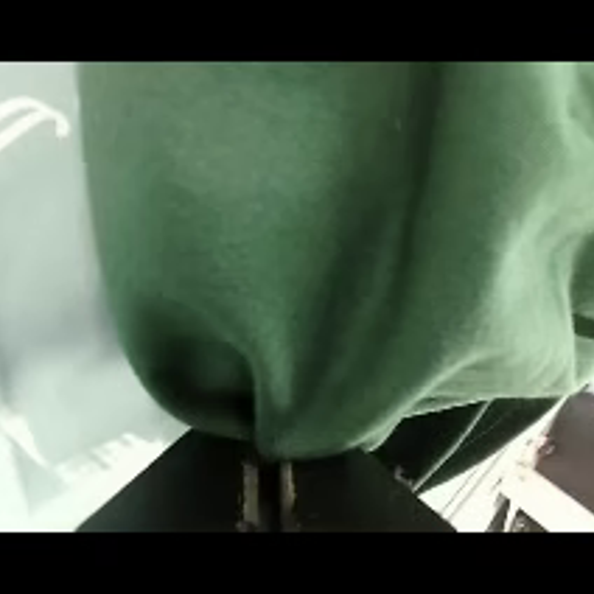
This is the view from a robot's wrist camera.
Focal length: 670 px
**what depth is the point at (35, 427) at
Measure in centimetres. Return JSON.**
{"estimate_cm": 15.1}

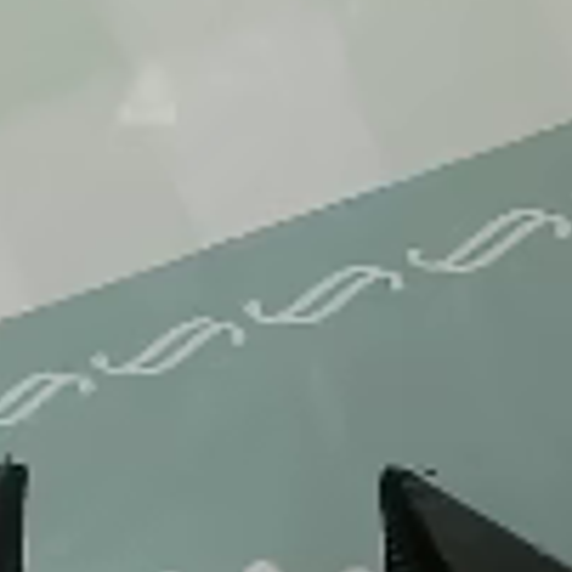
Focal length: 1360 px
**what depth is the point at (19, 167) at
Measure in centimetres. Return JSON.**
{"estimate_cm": 27.5}

